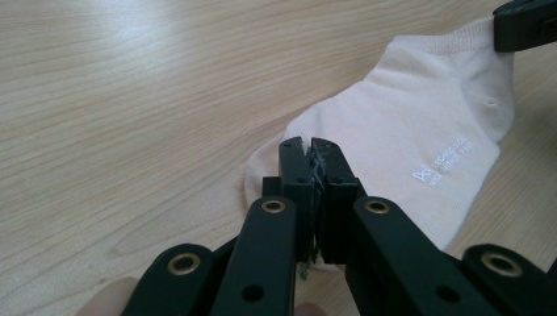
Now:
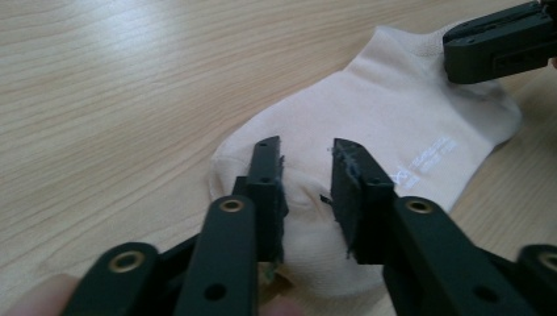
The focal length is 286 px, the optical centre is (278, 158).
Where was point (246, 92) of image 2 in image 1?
[267, 112]
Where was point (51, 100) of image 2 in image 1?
[109, 116]
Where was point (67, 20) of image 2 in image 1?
[117, 46]
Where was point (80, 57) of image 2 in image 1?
[129, 79]
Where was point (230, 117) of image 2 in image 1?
[254, 133]
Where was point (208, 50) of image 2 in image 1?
[234, 74]
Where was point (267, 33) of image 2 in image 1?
[283, 59]
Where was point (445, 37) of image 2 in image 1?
moved
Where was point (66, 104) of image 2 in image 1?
[120, 120]
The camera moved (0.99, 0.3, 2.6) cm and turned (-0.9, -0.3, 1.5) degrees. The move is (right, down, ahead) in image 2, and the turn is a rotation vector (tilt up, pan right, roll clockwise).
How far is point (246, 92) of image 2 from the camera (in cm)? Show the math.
In image 1: (267, 112)
Lens distortion: small
Corrected for the turn = (267, 112) rotated by (0.9, 0.3, -1.5) degrees = (267, 108)
Shift in x = 267 - 246 = 21 px
Pixels from centre = 267 - 278 = -11 px
Depth = (focal length × move right - pixels from centre × move ahead) / shift = (286 × 0.99 - (-11) × 2.6) / 21 = (283.14 - (-28.6)) / 21 = 311.74 / 21 = 14.8 cm
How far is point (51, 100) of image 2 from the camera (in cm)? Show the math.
In image 1: (109, 116)
Lens distortion: small
Corrected for the turn = (109, 116) rotated by (0.9, 0.3, -1.5) degrees = (110, 116)
Shift in x = 110 - 51 = 59 px
Pixels from centre = 110 - 278 = -168 px
Depth = (focal length × move right - pixels from centre × move ahead) / shift = (286 × 0.99 - (-168) × 2.6) / 59 = (283.14 - (-436.8)) / 59 = 719.94 / 59 = 12.2 cm
